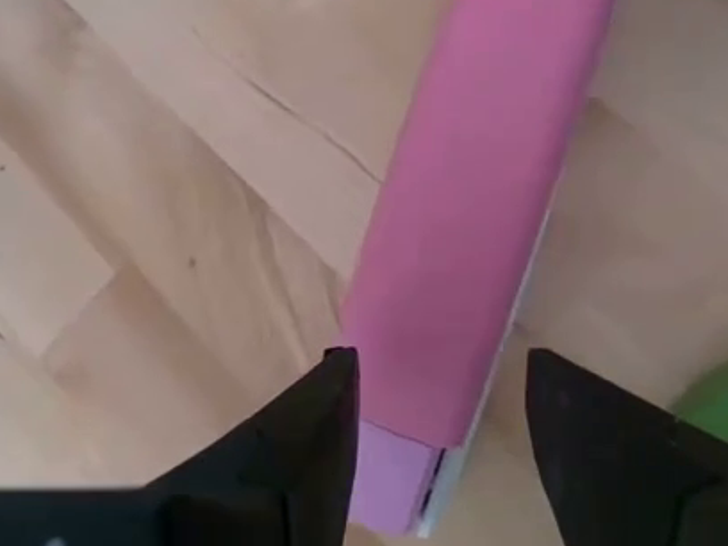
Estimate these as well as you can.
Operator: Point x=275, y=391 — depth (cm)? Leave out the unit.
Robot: 18.0
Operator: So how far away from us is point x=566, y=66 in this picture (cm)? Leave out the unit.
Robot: 10.6
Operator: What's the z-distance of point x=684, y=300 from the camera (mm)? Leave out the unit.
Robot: 158
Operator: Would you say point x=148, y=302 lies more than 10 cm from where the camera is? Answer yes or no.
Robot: Yes.
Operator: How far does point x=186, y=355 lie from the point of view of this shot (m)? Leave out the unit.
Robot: 0.188
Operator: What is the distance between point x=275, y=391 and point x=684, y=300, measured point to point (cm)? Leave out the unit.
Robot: 12.3
